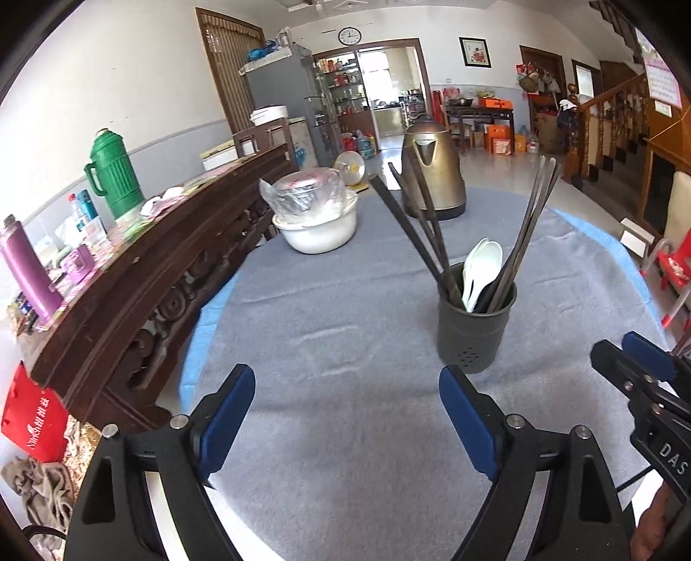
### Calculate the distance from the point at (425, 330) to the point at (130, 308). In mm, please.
442 mm.

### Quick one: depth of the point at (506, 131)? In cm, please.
283.2 cm.

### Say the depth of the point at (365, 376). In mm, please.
301 mm.

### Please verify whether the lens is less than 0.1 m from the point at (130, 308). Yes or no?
No.

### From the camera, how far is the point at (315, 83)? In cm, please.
247.2 cm.

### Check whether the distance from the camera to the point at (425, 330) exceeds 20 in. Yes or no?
No.

